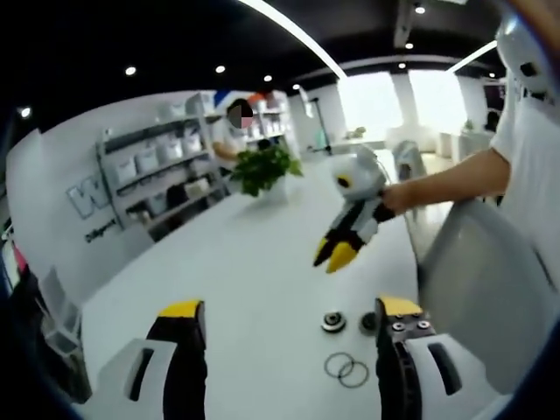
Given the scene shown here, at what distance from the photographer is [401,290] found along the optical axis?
11.35 inches

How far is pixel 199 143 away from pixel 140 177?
3.072ft

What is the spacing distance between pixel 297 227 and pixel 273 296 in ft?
0.99

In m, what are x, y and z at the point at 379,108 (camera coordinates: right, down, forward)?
(2.438, -2.791, 3.831)

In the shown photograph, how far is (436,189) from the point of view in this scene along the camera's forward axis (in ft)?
0.86

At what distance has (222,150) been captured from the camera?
140.0 cm

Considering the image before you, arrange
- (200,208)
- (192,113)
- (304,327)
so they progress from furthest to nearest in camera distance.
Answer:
(200,208), (192,113), (304,327)

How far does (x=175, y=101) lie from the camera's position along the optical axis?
2201 millimetres

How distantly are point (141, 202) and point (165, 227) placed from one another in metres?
0.51

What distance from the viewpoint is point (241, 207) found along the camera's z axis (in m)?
1.05

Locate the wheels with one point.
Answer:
[332, 321]

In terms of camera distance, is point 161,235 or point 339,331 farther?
point 161,235

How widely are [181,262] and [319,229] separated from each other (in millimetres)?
528

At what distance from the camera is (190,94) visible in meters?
2.39

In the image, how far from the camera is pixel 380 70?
129.45 inches

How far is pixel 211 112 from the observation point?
7.634ft

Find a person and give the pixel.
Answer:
[234, 130]

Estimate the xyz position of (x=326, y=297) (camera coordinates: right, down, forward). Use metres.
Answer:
(0.081, 0.166, 0.339)

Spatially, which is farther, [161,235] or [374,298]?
[161,235]
